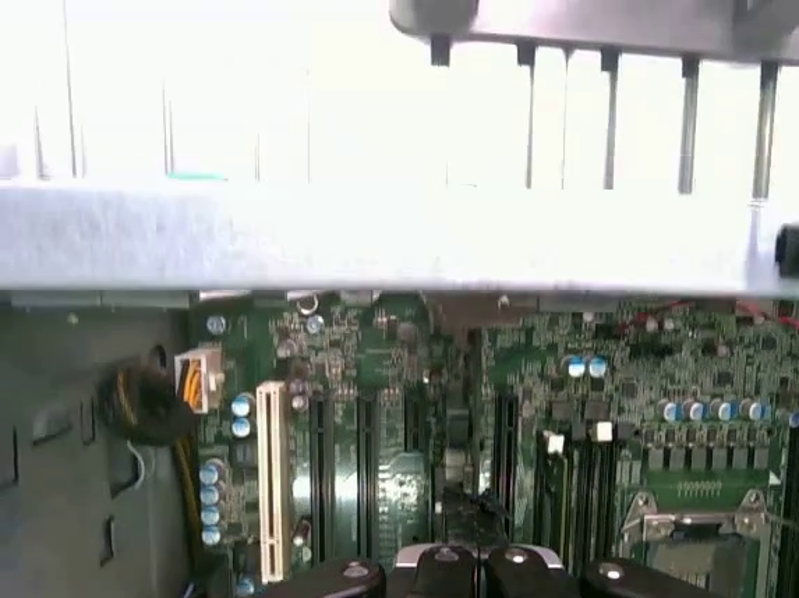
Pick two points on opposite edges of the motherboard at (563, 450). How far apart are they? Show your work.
True size ~ 27.4 cm
Edges: (199, 442), (787, 456)
Apparent size = sqrt((787 - 199)**2 + (456 - 442)**2) = 588 px
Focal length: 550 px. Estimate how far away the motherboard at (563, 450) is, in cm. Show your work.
Depth = focal length * true size / apparent size = 550 * 27.4 / 588 = 25.6 cm
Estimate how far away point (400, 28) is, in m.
0.244
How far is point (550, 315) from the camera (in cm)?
24.5
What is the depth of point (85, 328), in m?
0.168
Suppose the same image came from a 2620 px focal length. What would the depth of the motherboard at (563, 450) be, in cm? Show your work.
Depth = focal length * true size / apparent size = 2620 * 27.4 / 588 = 122.1 cm
